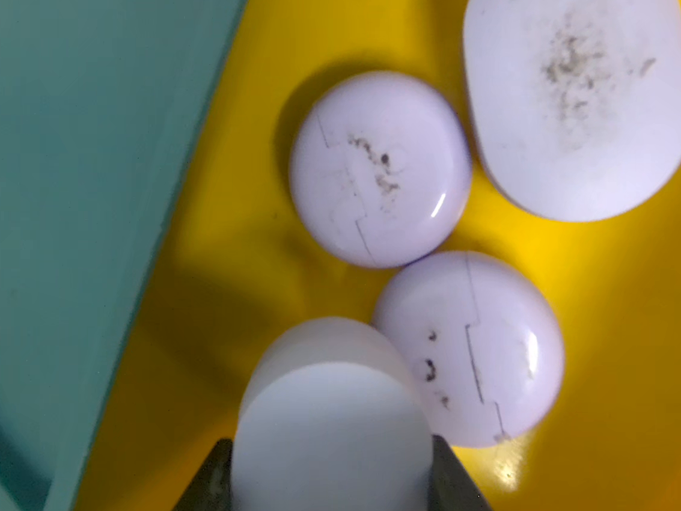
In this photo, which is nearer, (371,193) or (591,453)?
(371,193)

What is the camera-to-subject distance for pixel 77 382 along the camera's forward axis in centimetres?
8.6

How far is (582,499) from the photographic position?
0.13 m

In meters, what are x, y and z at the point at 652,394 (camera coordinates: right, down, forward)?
(0.085, 0.035, 0.117)

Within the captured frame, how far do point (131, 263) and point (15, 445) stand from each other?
0.06 meters

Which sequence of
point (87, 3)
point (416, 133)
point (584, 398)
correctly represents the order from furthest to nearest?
point (584, 398), point (416, 133), point (87, 3)

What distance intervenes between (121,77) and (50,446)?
78 mm

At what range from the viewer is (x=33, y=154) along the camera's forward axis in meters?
0.08

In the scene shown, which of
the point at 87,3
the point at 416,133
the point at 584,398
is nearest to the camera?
the point at 87,3

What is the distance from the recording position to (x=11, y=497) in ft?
0.31

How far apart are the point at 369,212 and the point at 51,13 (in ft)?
0.27

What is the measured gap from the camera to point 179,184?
0.07 m

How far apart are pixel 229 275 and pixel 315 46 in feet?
0.26

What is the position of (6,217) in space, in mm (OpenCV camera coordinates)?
(-76, -8, 89)

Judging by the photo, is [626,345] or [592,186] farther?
[626,345]

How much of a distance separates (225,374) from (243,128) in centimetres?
8.3

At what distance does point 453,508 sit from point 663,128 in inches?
3.11

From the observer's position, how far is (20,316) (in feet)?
0.30

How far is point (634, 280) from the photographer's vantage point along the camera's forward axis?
0.373 feet

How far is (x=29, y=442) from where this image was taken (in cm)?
9.4

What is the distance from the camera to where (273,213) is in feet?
0.44

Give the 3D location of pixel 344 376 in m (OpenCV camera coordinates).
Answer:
(0.001, 0.022, 0.080)

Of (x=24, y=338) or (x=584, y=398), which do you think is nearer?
(x=24, y=338)
